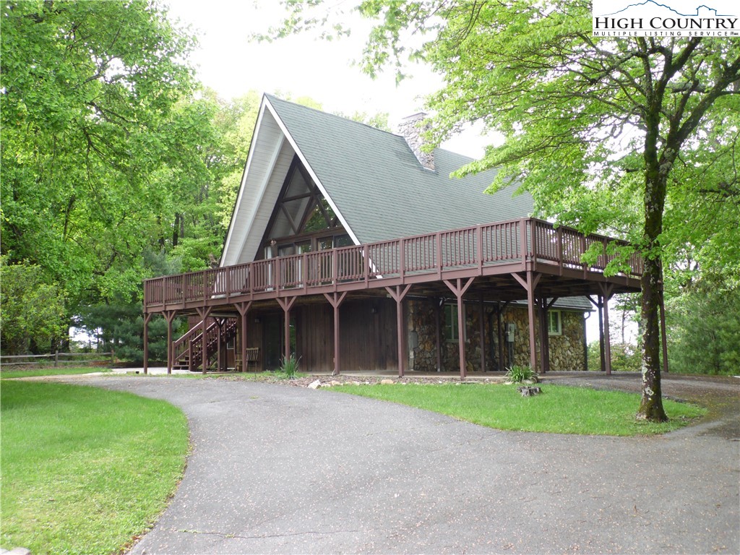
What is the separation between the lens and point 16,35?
1244cm

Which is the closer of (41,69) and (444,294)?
(41,69)

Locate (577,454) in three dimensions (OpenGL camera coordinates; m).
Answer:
(2.52, -2.14, -7.79)

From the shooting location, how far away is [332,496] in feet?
21.6

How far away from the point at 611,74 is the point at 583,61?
1.21m

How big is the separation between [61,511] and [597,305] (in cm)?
1663

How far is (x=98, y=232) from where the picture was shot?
91.4 feet

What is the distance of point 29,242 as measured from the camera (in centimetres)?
2070

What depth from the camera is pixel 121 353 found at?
3034cm

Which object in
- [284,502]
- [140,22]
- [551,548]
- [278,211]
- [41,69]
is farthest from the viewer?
[278,211]

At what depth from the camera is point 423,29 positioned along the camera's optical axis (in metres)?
8.44

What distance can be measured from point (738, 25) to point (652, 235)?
334 centimetres

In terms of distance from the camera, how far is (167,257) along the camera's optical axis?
34438 millimetres

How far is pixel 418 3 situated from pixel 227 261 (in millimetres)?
16105

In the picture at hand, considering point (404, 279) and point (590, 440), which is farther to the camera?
point (404, 279)

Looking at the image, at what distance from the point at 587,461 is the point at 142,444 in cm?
576

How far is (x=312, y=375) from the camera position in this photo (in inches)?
698

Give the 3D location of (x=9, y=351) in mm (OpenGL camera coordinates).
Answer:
(-17114, -3519, -30500)

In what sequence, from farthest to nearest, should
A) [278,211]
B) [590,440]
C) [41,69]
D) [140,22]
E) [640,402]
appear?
[278,211] → [140,22] → [41,69] → [640,402] → [590,440]

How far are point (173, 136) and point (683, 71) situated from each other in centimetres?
1173

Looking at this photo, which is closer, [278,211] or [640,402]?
[640,402]

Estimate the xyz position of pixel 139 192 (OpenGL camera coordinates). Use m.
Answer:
(-6.14, 2.26, -17.08)

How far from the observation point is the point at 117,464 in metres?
7.61
